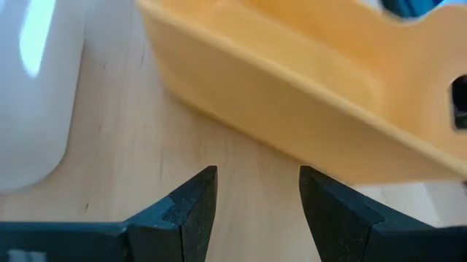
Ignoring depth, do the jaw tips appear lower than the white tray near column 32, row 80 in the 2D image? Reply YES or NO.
YES.
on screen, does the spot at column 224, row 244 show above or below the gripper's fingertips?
Below.
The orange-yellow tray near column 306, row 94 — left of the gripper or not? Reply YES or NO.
NO.
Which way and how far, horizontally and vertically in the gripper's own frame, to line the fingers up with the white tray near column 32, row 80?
0.133 meters left; 0.037 meters up.
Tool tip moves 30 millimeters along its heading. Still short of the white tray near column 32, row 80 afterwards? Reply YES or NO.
YES.
